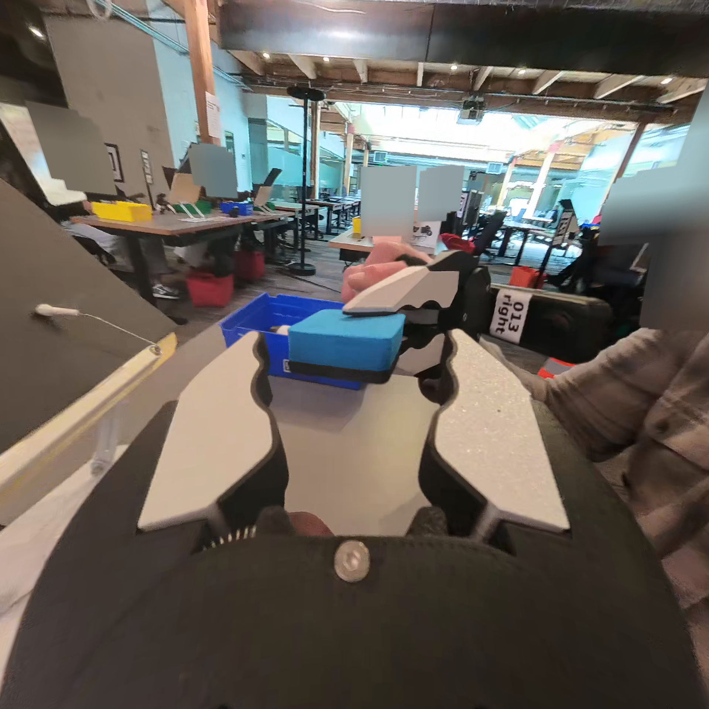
Tell me the distance from the viewpoint to the spot at column 600, row 613. [meters] Round it. Format: JSON -> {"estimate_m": 0.05}
Which one's nearer, the spot at column 527, row 377 or the spot at column 332, row 51? Format: JSON -> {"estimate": "spot at column 527, row 377"}
Depth-wise, the spot at column 10, row 192 or the spot at column 161, row 0: which comes first? Format: JSON -> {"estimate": "spot at column 10, row 192"}
Check whether the spot at column 103, row 29 lies at a greater depth than the spot at column 38, row 352. Format: JSON -> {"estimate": true}
The spot at column 161, row 0 to the spot at column 10, row 192, how far? [meters] Round it. Format: JSON -> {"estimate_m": 6.74}
Determine the distance from the spot at column 38, row 352 to the spot at column 600, row 613. [meters] Round it. Format: JSON -> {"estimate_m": 0.36}
